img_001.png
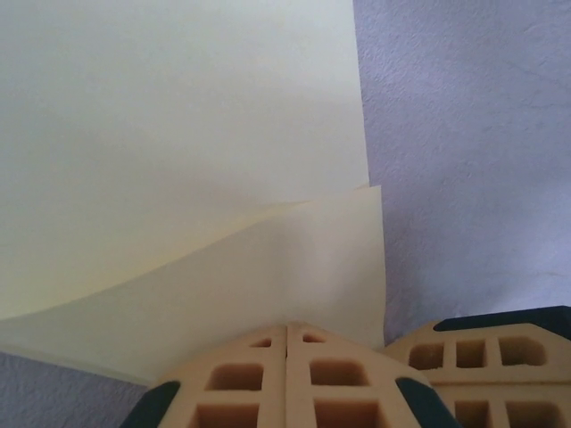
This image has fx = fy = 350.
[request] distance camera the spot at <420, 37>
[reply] 10.4 cm
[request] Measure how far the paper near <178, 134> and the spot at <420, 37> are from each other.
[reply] 8.0 cm
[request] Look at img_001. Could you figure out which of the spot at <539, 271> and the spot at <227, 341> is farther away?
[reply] the spot at <539, 271>
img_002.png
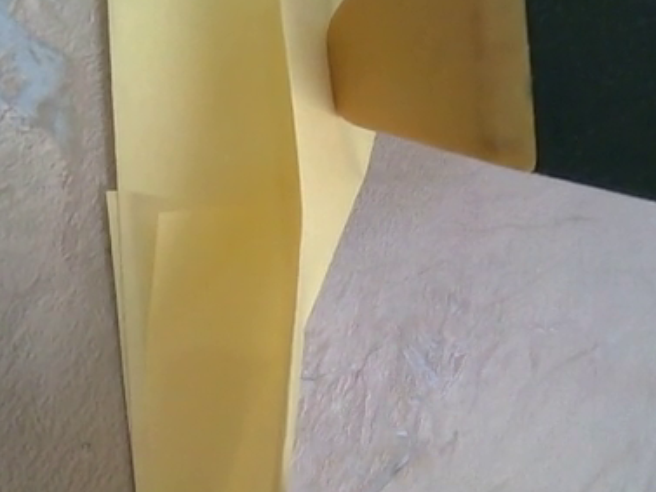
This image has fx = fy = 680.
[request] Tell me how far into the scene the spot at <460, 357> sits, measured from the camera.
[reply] 17.0 cm
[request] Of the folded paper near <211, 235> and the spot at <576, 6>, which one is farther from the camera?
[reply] the folded paper near <211, 235>
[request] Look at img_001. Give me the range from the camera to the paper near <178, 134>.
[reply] 7.3 cm
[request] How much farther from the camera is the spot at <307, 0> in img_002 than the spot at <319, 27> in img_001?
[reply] 4.0 cm
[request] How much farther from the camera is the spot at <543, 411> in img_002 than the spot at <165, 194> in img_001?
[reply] 13.2 cm
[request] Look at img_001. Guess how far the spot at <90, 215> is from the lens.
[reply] 6.7 cm
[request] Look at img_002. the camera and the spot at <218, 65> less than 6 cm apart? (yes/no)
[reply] no
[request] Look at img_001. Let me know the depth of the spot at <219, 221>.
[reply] 8.0 cm
